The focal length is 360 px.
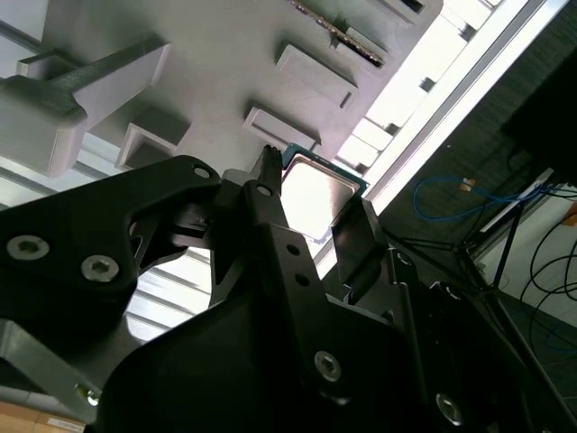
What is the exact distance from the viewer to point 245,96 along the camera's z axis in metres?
0.26

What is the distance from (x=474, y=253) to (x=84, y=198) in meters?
1.40

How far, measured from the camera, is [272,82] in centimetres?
25.2

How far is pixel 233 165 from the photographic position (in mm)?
290

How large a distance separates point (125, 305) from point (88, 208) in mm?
25

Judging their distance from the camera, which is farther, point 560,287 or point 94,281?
point 560,287

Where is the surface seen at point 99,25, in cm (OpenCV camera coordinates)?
(-12.4, -12.4, 23.4)

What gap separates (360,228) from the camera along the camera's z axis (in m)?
0.14

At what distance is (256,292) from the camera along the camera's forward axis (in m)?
0.08

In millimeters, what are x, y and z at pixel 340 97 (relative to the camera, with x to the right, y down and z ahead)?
(37, -81, 250)

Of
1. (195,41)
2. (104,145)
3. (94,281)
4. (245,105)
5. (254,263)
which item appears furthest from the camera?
(104,145)

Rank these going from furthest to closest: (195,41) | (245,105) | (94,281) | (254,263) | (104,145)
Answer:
(104,145) > (245,105) > (195,41) > (254,263) > (94,281)

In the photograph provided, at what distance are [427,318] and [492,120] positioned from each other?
1258 millimetres

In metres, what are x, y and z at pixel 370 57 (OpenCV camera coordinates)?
(0.051, -0.097, 0.219)

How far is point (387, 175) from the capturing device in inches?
11.87

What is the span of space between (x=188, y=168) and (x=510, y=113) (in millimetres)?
1285

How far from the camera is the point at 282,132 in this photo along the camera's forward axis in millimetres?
264

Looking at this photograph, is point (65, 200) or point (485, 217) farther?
point (485, 217)

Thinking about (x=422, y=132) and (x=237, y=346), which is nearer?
(x=237, y=346)

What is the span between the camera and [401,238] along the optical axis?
132.7 centimetres

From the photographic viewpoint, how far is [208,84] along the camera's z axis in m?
0.25

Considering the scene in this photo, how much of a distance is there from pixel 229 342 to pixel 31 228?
1.73 inches
